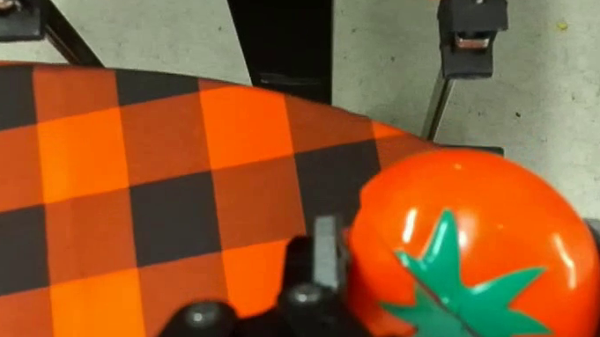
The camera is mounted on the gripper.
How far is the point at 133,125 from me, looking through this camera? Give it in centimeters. about 32 cm
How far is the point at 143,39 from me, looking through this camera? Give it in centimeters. about 107 cm
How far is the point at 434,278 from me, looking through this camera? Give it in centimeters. about 14 cm
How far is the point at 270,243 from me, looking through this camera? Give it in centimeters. about 30 cm
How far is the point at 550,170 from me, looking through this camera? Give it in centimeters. about 106 cm
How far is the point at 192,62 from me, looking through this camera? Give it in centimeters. about 106 cm
